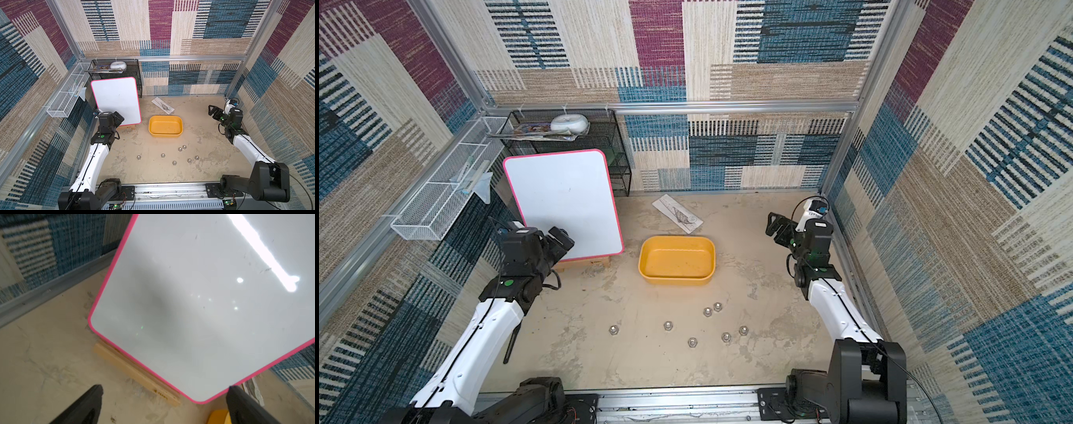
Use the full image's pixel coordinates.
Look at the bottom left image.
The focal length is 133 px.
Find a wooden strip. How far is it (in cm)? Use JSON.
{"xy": [135, 372], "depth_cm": 24.0}
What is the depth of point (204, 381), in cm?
24.5
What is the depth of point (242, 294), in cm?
17.3
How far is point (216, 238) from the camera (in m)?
0.155
